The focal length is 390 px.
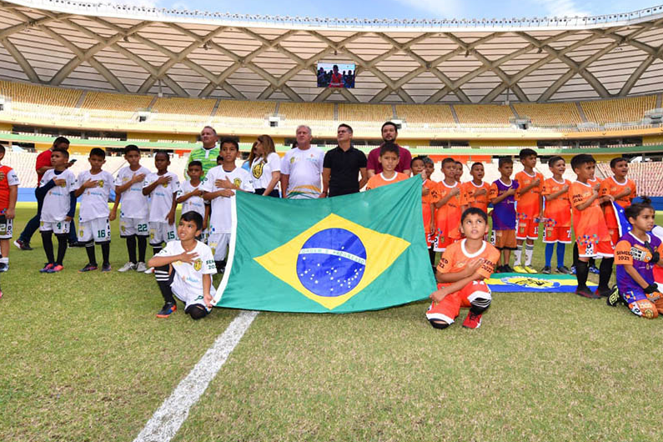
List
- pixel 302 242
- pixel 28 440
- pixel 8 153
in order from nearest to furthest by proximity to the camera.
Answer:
pixel 28 440 → pixel 302 242 → pixel 8 153

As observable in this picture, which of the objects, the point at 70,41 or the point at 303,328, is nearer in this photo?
the point at 303,328

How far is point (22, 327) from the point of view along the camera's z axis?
322 cm

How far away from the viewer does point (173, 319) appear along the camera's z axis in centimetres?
352

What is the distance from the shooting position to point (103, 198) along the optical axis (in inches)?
217

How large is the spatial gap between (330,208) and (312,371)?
1.99 metres

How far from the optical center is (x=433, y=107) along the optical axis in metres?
39.6

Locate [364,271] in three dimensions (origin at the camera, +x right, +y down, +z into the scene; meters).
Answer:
(0.33, 0.48, 3.82)

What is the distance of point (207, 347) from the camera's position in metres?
2.86

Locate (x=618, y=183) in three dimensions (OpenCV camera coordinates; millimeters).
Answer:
(3968, -522, 5180)

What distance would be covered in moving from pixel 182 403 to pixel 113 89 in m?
42.3

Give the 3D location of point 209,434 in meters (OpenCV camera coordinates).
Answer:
(-0.54, 0.95, 1.83)

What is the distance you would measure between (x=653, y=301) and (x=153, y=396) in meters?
4.20

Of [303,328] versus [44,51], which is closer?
[303,328]

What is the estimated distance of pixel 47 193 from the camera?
18.1ft

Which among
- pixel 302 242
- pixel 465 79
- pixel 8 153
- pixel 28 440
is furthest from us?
pixel 465 79

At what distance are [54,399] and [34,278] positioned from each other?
3573 millimetres

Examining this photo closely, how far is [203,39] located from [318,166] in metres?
29.7

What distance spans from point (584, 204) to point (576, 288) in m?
0.96

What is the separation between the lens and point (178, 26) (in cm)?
2835

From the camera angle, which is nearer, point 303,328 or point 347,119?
point 303,328

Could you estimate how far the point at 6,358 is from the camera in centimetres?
263

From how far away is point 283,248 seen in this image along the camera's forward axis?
400 centimetres
